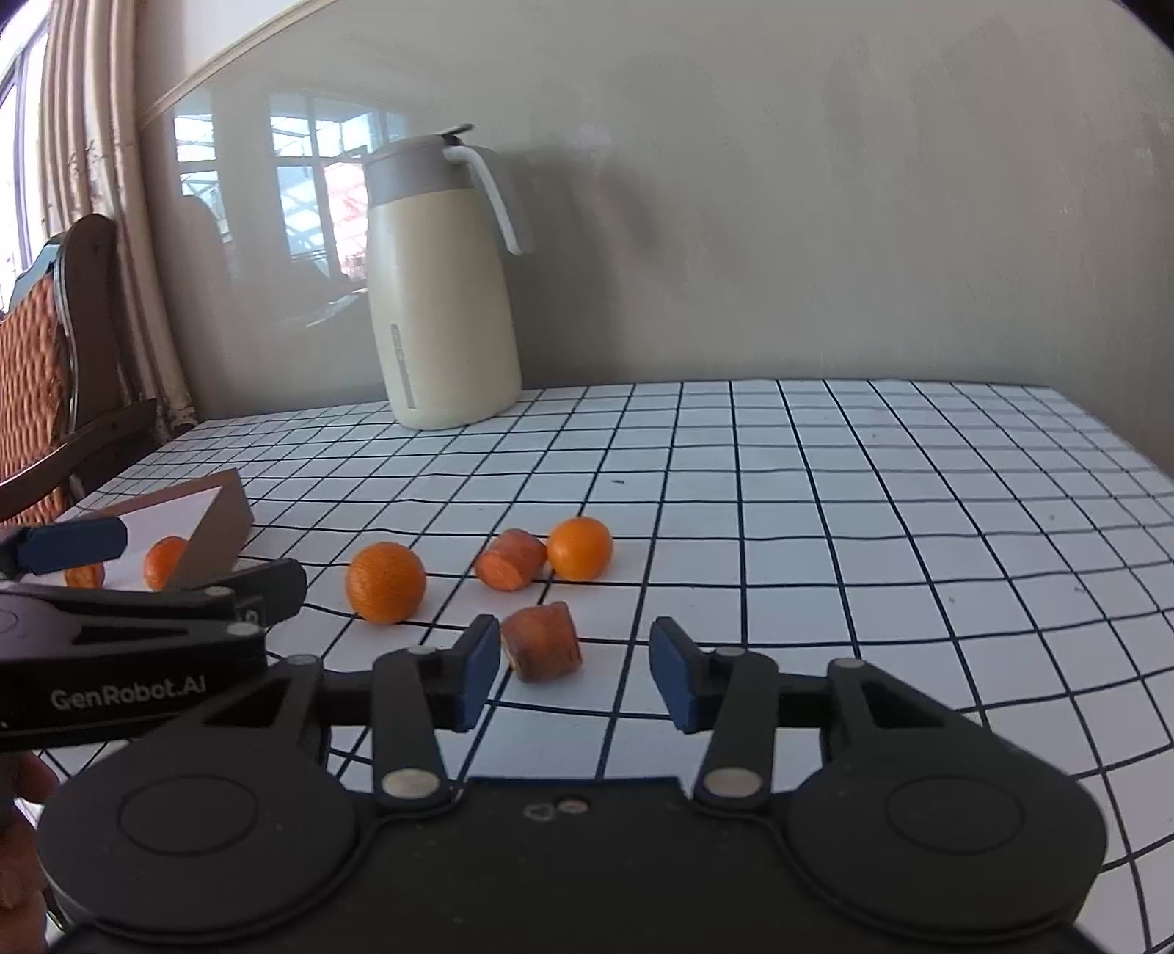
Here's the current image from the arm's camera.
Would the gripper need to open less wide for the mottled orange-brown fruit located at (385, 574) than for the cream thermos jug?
Yes.

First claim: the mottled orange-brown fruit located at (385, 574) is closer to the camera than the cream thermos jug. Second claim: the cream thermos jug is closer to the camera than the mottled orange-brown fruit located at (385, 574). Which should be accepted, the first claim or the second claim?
The first claim.

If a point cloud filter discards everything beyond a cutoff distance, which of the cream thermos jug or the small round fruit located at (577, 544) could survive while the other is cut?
The small round fruit.

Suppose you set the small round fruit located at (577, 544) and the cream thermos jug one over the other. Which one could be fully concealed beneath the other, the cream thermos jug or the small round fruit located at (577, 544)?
The small round fruit.

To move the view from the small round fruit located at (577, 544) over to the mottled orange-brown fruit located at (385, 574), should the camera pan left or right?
Left.

